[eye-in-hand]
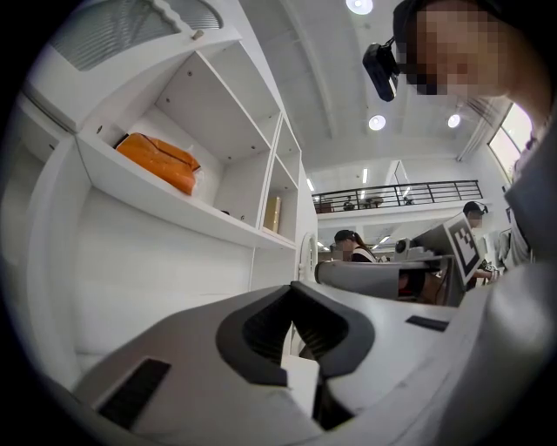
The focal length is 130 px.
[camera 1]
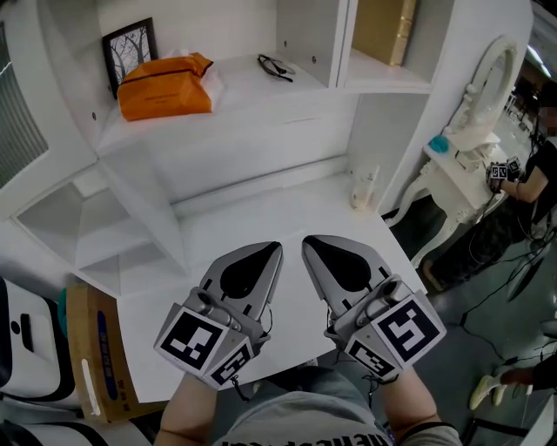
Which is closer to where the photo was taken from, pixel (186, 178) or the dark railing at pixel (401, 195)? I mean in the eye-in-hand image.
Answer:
Pixel (186, 178).
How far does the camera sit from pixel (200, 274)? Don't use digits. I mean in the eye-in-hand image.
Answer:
Forty centimetres.
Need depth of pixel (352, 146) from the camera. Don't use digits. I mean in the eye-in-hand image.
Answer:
Three hundred sixty-eight centimetres.
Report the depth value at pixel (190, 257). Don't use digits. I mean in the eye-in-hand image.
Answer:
Thirty-eight centimetres.
